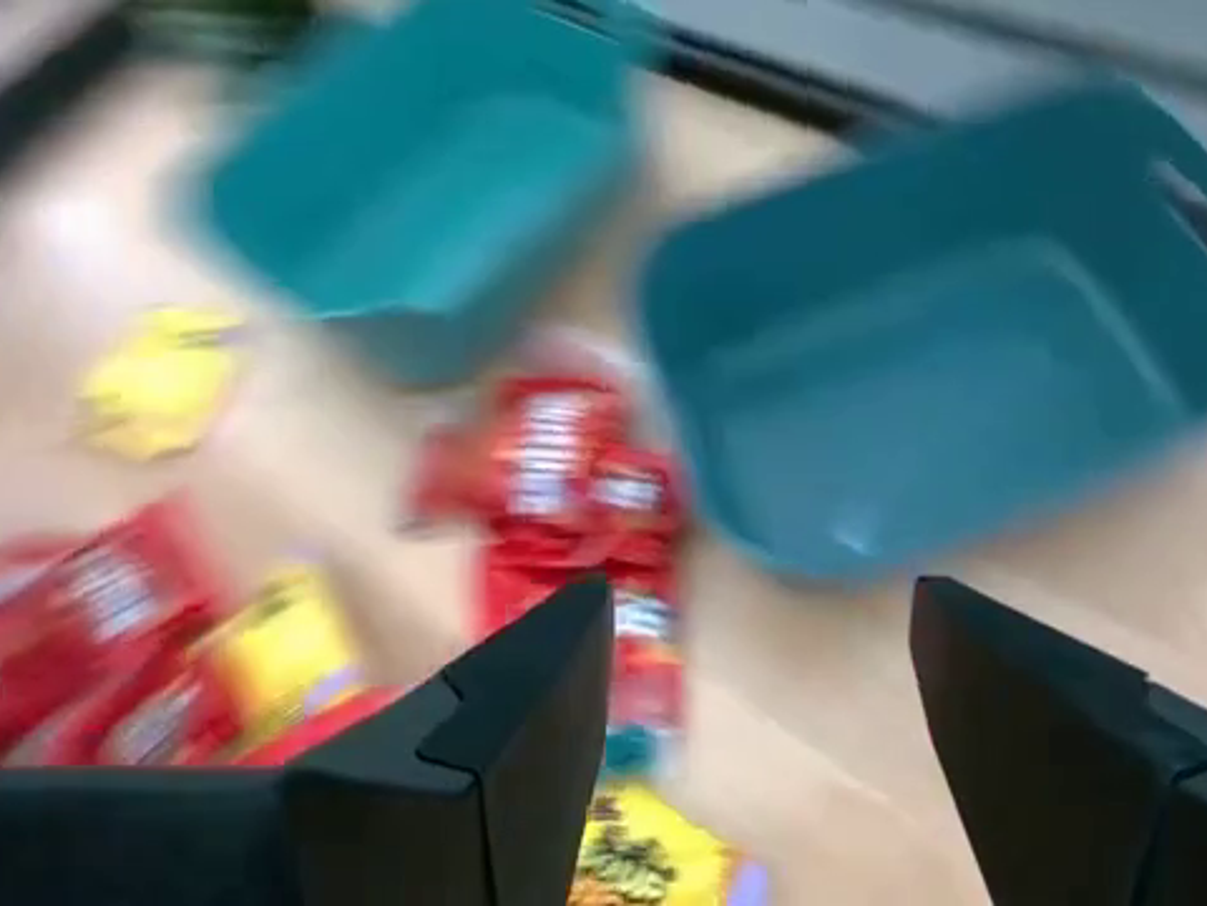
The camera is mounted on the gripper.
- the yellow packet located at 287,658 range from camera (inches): 12.6
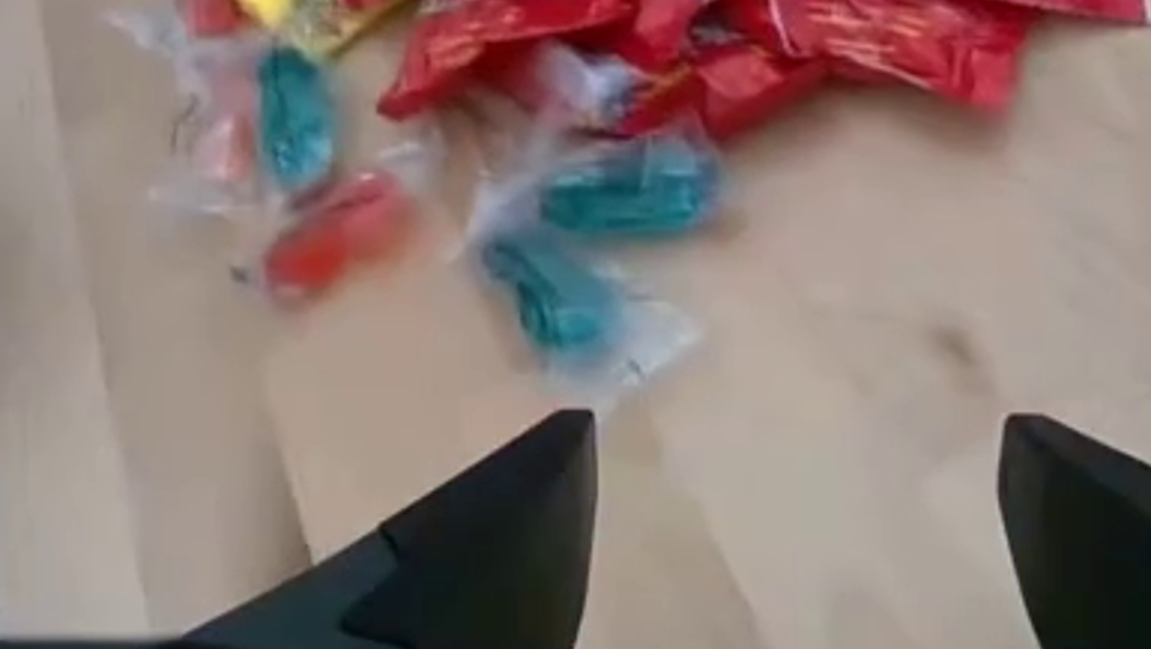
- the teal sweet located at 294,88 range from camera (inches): 11.9
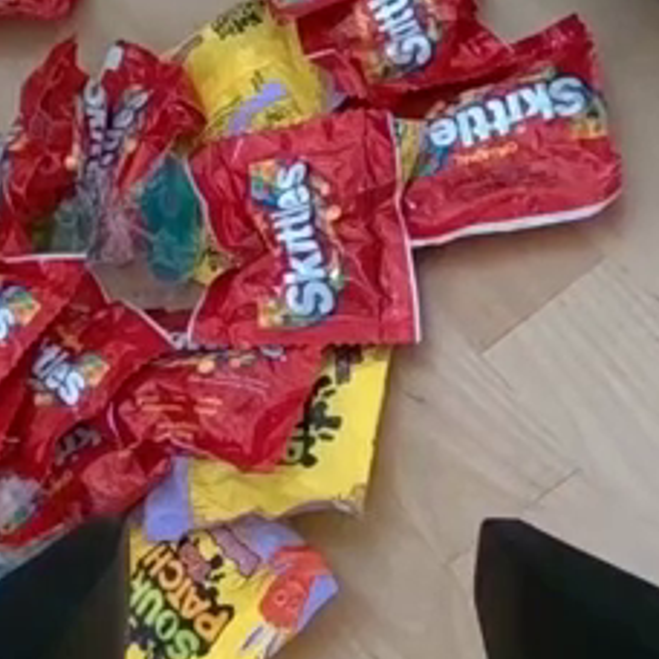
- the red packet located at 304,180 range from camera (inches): 12.1
